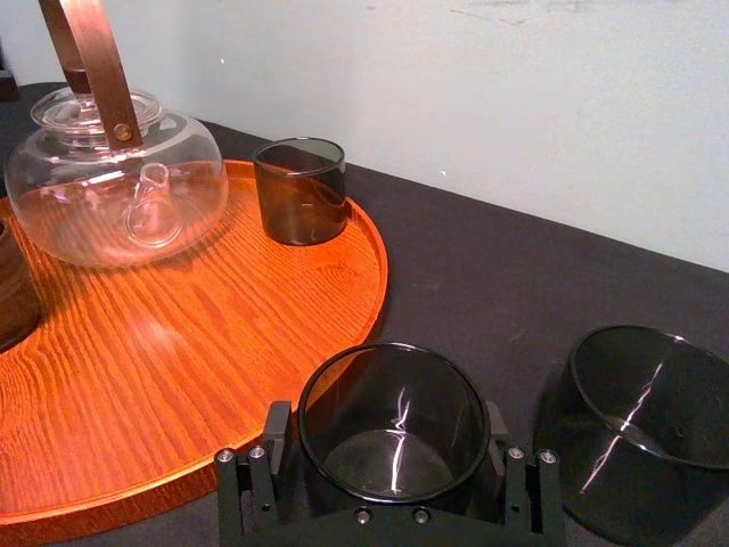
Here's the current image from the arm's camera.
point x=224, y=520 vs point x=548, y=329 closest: Point x=224, y=520.
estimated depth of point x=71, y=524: 6.5 inches.
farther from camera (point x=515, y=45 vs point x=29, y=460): Point x=515, y=45.
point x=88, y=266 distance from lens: 11.7 inches.
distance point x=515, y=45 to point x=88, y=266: 13.7 inches.
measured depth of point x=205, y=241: 13.4 inches.
